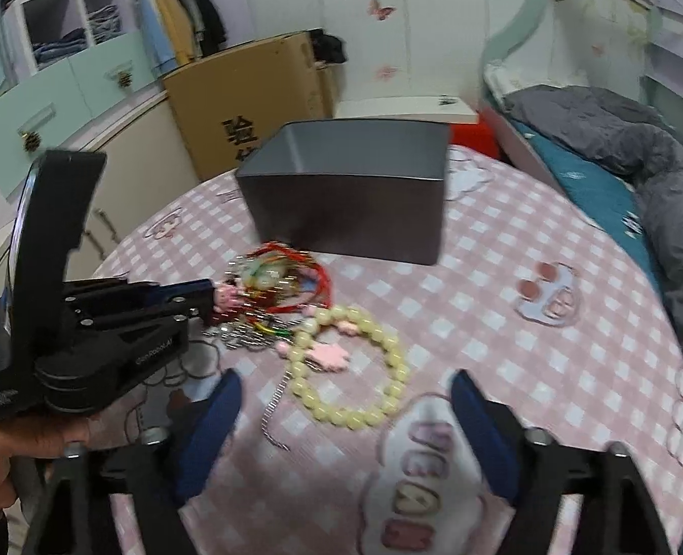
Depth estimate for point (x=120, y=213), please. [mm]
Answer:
681 millimeters.
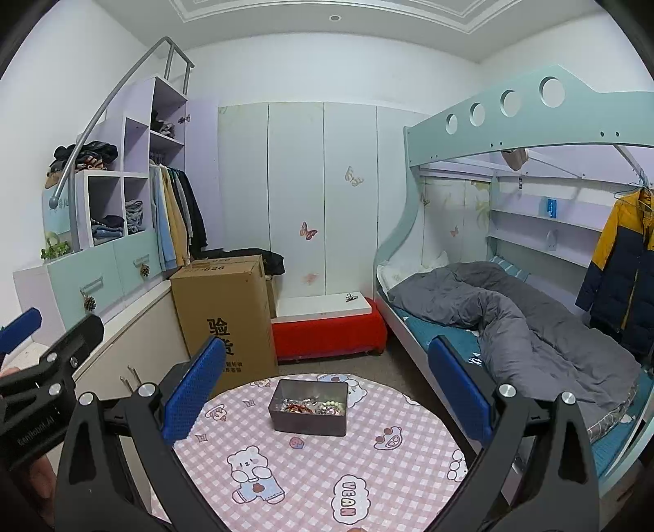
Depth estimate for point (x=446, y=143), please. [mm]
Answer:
1180 millimeters.
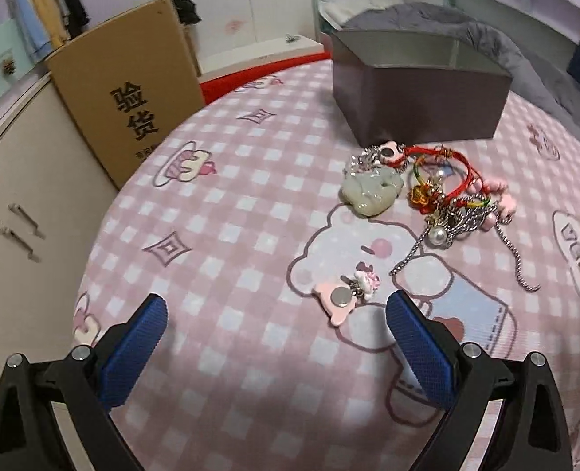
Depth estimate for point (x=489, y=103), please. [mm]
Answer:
159 millimeters.
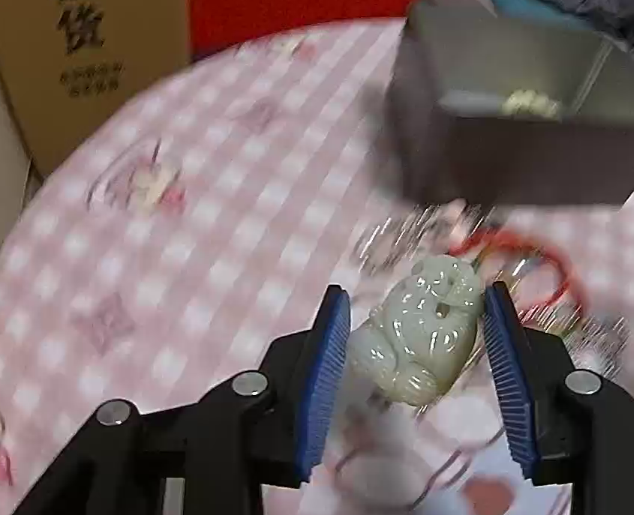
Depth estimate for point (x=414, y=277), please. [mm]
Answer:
131 millimeters.
